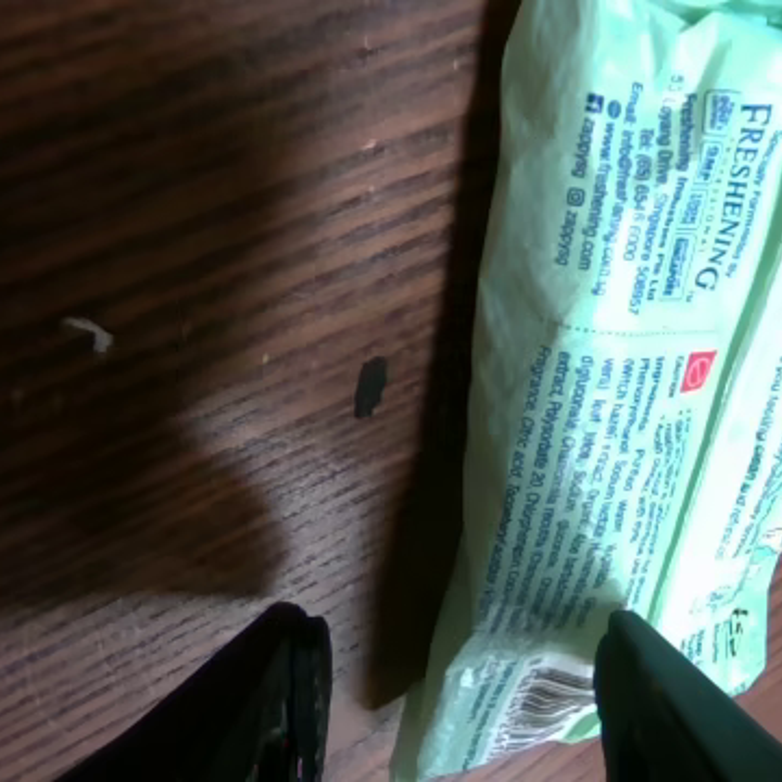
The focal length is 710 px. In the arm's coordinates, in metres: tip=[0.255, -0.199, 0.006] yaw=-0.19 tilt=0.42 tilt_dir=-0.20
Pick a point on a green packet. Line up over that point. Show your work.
Green packet: pixel (750, 140)
Going straight down, the gripper lands at: (448, 643)
Offset right in the image: about 0.031 m
Offset up in the image: about 0.064 m
Image right, in the arm's axes = (cos(yaw), sin(yaw)) = (cos(-0.19), sin(-0.19)) = (0.982, -0.189)
Image up, in the arm's axes = (-sin(yaw), cos(yaw)) = (0.189, 0.982)
Move = offset right * image right + offset up * image up = 0.031 * (0.982, -0.189) + 0.064 * (0.189, 0.982) = (0.043, 0.057) m
Target = tip + move = (0.255, -0.199) + (0.043, 0.057) = (0.298, -0.142) m
Length of the move = sqrt(0.043^2 + 0.057^2) = 0.071 m
Already lined up (within 0.02 m)? 0.071 >= 0.02, so no
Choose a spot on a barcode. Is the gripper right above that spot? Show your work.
Barcode: pixel (552, 698)
Going straight down, the gripper lands at: (448, 643)
Offset right in the image: about 0.016 m
Offset up in the image: about -0.014 m
Image right, in the arm's axes = (cos(yaw), sin(yaw)) = (cos(-0.19), sin(-0.19)) = (0.982, -0.189)
Image up, in the arm's axes = (-sin(yaw), cos(yaw)) = (0.189, 0.982)
Move = offset right * image right + offset up * image up = 0.016 * (0.982, -0.189) + (-0.014) * (0.189, 0.982) = (0.013, -0.017) m
Target = tip + move = (0.255, -0.199) + (0.013, -0.017) = (0.268, -0.216) m
Length of the move = sqrt(0.013^2 + (-0.017)^2) = 0.021 m
Lined up (within 0.02 m)? 0.021 >= 0.02, so no
